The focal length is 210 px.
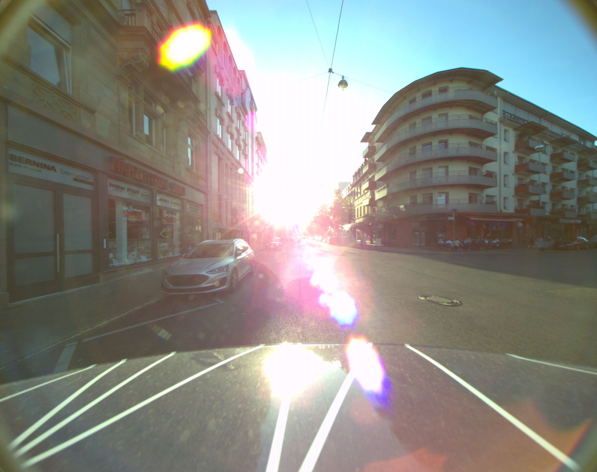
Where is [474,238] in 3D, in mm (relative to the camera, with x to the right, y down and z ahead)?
(19581, 17, 23516)

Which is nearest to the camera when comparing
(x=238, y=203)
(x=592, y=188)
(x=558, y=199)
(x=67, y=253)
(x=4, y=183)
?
(x=4, y=183)

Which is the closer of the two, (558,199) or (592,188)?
(558,199)

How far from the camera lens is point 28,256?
4949mm

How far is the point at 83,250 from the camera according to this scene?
6347 millimetres

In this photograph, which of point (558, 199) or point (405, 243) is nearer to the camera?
point (405, 243)

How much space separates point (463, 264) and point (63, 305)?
16294 mm

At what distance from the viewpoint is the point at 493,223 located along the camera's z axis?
2525cm

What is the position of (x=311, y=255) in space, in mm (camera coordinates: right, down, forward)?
(926, 1405, 17188)

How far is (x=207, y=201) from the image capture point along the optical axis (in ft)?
47.0

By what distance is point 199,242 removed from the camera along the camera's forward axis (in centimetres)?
1375

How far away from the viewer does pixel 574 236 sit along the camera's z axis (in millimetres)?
34947

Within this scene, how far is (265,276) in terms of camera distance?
342 inches

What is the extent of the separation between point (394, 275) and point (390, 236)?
75.4 feet

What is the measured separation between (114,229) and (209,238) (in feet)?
23.0

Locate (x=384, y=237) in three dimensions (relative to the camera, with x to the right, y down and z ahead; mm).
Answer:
(12804, -200, 31432)

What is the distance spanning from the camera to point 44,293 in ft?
17.1

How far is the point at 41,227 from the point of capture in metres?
5.21

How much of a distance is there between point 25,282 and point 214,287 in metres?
4.34

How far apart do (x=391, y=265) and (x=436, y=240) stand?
1577 cm

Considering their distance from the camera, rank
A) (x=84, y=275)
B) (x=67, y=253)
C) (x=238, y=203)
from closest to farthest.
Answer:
1. (x=67, y=253)
2. (x=84, y=275)
3. (x=238, y=203)

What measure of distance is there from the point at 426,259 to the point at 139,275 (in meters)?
15.7

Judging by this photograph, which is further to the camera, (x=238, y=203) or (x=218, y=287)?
(x=238, y=203)
